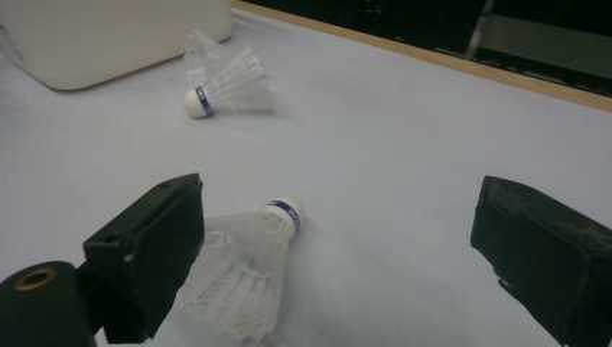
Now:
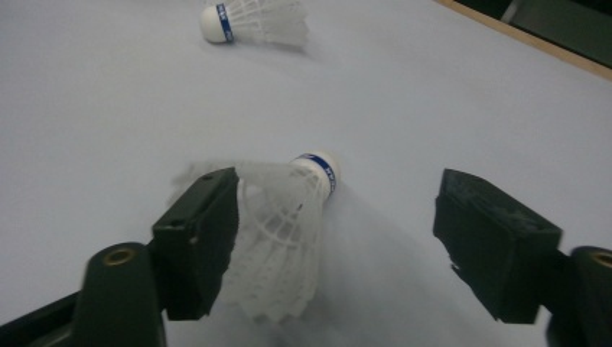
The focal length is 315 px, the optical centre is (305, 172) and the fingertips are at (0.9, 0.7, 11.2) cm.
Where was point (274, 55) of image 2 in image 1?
[249, 120]
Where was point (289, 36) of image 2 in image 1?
[258, 103]
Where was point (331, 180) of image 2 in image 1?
[294, 219]
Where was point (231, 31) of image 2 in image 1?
[210, 106]
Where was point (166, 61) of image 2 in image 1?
[158, 139]
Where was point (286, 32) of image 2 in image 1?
[255, 100]
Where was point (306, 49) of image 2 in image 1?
[275, 111]
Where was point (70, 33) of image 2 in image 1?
[80, 128]
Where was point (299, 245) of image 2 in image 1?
[264, 276]
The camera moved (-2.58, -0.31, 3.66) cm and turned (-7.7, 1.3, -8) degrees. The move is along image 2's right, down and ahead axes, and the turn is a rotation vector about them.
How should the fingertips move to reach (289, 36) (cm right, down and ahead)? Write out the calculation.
In image 1: (258, 103)
Lens distortion: small
With the camera's turn undone = (258, 103) rotated by (7.7, -1.3, 8) degrees = (262, 50)
Parallax in x = 262 − 289 = -27 px
Pixels from centre = 262 − 305 = -43 px
Depth = (focal length × move right − pixels from centre × move ahead) / parallax = (315 × (-2.58) − (-43) × 3.66) / (-27) = (-812.7 − (-157.38)) / (-27) = -655.32 / (-27) = 24.3 cm
Right of the camera = (x − centre x) × depth / focal length = (289 − 305) × 24.3 / 315 = -1.2 cm
Down from the camera = (y − centre y) × depth / focal length = (36 − 172) × 24.3 / 315 = -10.5 cm
From the fingertips = (right, down, depth) − fingertips = (-1.2, -10.5, 24.3) − (0.9, 0.7, 11.2) = (-2.1, -11.2, 13.1) cm
Between the fingers? no
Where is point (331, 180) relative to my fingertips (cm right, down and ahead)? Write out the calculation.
In image 1: (294, 219)
Lens distortion: small
With the camera's turn undone = (294, 219) rotated by (7.7, -1.3, 8) degrees = (284, 174)
Parallax in x = 284 − 331 = -47 px
Pixels from centre = 284 − 305 = -21 px
Depth = (focal length × move right − pixels from centre × move ahead) / parallax = (315 × (-2.58) − (-21) × 3.66) / (-47) = (-812.7 − (-76.86)) / (-47) = -735.84 / (-47) = 15.7 cm
Right of the camera = (x − centre x) × depth / focal length = (331 − 305) × 15.7 / 315 = 1.3 cm
Down from the camera = (y − centre y) × depth / focal length = (180 − 172) × 15.7 / 315 = 0.4 cm
From the fingertips = (right, down, depth) − fingertips = (1.3, 0.4, 15.7) − (0.9, 0.7, 11.2) = (0.4, -0.3, 4.5) cm
Between the fingers? no
